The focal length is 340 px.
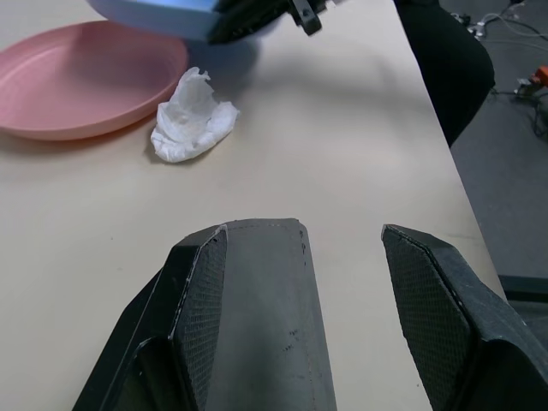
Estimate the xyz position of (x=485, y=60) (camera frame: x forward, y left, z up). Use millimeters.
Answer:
(746, -469, 328)

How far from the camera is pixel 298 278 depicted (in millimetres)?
175

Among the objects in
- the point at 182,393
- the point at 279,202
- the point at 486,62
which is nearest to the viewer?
the point at 182,393

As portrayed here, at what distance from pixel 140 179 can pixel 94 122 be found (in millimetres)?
61

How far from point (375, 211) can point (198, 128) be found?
0.497ft

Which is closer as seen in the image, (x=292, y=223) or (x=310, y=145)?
(x=292, y=223)

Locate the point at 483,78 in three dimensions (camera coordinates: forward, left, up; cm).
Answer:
(74.6, -46.5, 28.7)

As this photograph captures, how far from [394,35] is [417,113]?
15.4cm

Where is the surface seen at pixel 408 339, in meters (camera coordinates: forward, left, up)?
(0.085, -0.034, -0.034)

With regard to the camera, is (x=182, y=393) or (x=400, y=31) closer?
(x=182, y=393)

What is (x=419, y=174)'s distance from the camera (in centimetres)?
26.0

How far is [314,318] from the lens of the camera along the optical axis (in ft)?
0.556

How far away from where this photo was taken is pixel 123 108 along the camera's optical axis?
0.305 metres

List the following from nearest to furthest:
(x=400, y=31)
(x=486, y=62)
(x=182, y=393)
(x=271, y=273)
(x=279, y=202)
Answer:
(x=182, y=393) < (x=271, y=273) < (x=279, y=202) < (x=400, y=31) < (x=486, y=62)

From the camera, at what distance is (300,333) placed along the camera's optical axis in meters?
0.156

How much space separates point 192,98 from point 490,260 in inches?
9.78

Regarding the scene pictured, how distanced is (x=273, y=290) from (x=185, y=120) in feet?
0.552

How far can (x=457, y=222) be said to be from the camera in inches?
9.16

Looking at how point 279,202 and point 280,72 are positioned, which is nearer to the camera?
point 279,202

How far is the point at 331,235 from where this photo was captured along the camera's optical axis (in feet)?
0.724

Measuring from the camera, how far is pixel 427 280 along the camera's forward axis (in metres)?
0.073

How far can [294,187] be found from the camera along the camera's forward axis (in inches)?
9.77

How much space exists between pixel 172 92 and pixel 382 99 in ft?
0.641
